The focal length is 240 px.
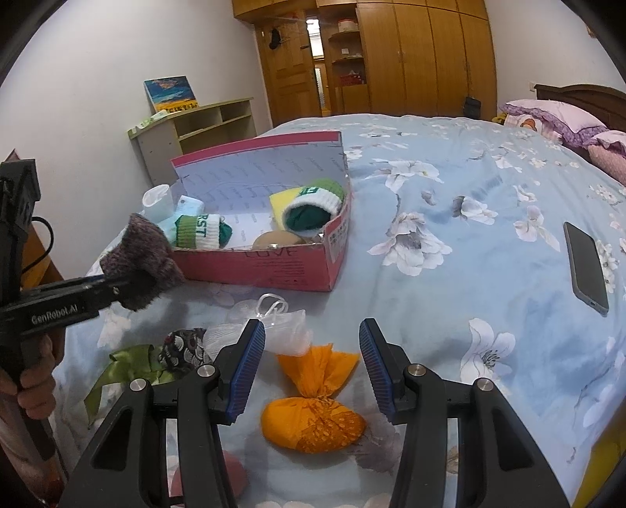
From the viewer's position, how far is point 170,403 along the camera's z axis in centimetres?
6.0

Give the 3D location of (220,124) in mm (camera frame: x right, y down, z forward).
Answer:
(-693, -1028, 1475)

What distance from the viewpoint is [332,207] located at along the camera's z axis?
19.2 cm

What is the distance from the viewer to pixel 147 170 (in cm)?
127.4

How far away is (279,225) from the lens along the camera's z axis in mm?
247

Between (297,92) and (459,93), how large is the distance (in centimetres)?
206.0

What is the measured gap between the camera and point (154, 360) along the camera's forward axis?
0.518 feet

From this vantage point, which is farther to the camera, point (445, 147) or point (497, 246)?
point (445, 147)

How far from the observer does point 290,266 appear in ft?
0.62

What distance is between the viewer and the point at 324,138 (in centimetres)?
25.5

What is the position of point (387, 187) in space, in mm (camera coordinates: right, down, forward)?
(98, -100, 298)

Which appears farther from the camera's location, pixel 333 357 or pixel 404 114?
pixel 404 114

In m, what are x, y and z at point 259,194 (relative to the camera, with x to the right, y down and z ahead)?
(-0.080, -0.102, 0.341)

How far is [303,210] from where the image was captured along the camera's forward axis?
205 mm

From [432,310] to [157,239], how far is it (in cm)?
20.6

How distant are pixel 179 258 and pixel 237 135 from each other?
89.13 inches

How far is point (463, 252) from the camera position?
199mm

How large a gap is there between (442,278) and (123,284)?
0.25 m

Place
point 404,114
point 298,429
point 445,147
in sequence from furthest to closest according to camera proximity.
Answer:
point 404,114
point 445,147
point 298,429

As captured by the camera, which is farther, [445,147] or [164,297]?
[445,147]

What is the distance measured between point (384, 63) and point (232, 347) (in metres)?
3.03

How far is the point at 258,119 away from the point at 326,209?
3.21 meters

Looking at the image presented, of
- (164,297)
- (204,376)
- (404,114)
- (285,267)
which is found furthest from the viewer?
(404,114)
